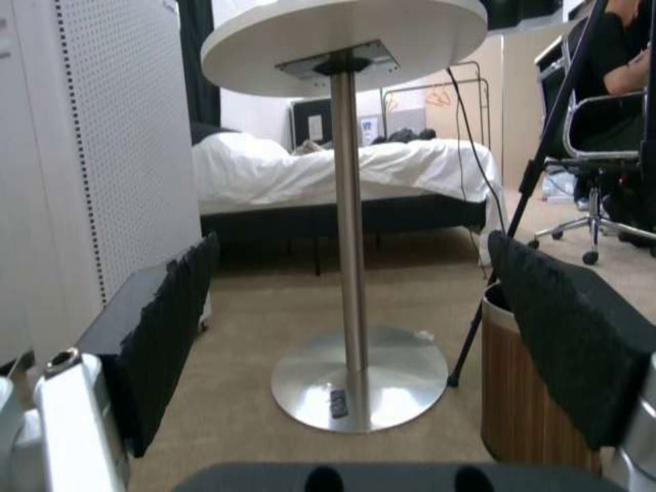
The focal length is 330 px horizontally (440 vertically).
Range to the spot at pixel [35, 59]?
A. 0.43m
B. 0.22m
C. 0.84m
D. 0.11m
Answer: C.
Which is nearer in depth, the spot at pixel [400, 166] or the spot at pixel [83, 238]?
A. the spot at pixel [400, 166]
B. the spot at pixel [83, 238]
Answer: B.
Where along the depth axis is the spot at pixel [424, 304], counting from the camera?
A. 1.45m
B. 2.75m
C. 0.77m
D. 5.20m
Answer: A.
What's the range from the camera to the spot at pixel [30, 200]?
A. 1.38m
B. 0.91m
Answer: B.
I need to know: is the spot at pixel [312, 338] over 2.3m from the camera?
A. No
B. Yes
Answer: A.
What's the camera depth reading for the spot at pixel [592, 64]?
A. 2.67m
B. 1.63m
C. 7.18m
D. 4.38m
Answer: B.
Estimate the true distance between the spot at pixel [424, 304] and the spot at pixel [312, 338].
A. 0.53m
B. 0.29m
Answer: A.
